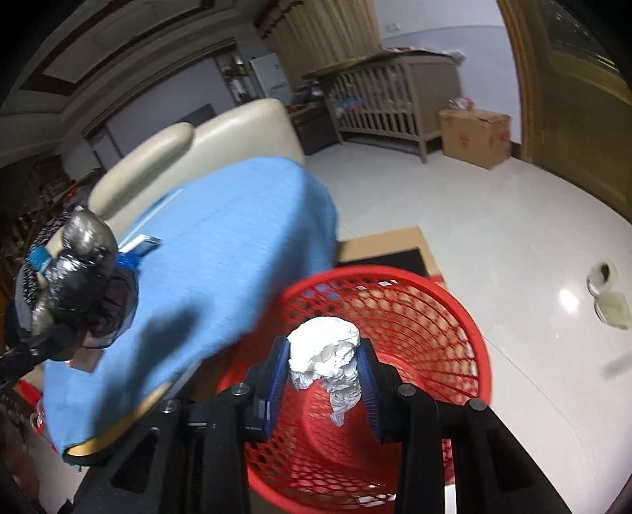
1. How far is the crumpled white paper wad seen at (324, 356) from me, looking through this camera? Reply in plain English.
Seen from the camera, the crumpled white paper wad seen at (324, 356) lies at a depth of 0.4 feet.
2. If you stretched a string from the crumpled white paper wad seen at (324, 356) straight to pixel (181, 208), how long would it be? Reply in plain English.
Taking depth into account, the crumpled white paper wad seen at (324, 356) and pixel (181, 208) are 1.9 feet apart.
3. If I'm looking through this camera, how far away is pixel (463, 157)? Reply in plain English.
Judging by eye, pixel (463, 157) is 4.6 feet from the camera.
4. Which one is closer up, pixel (329, 124) or pixel (181, 208)? Reply in plain English.
In the comparison between pixel (329, 124) and pixel (181, 208), the closer to the camera is pixel (181, 208).
5. How far is pixel (298, 374) from me, looking through this camera? Reply in plain English.
Relative to the camera, pixel (298, 374) sits at a depth of 0.4 feet.
